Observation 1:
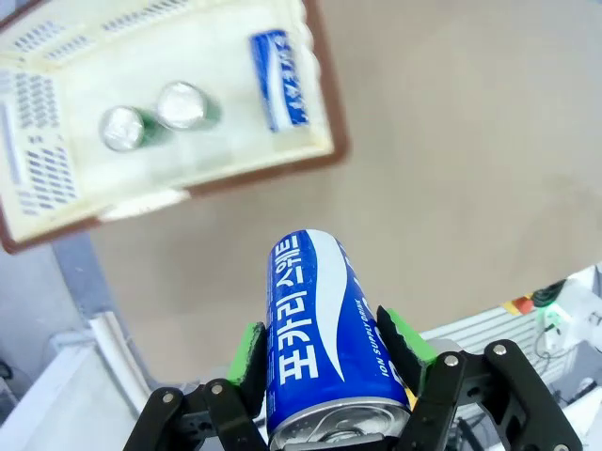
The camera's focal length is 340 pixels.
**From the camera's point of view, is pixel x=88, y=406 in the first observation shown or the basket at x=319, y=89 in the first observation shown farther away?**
Pixel x=88, y=406 in the first observation shown is further away.

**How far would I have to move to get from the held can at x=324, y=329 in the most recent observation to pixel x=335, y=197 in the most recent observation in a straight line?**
I get 39 cm.

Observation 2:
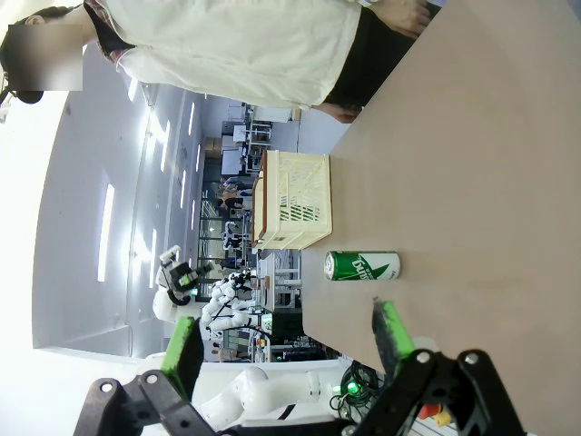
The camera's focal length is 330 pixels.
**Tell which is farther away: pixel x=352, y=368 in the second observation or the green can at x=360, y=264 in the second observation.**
Pixel x=352, y=368 in the second observation, I'd say.

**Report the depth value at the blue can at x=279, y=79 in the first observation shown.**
The camera is 39 cm from the blue can at x=279, y=79 in the first observation shown.

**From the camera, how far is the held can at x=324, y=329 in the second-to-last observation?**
It's about 12 cm away.

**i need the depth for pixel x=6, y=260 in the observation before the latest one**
Approximately 137 cm.

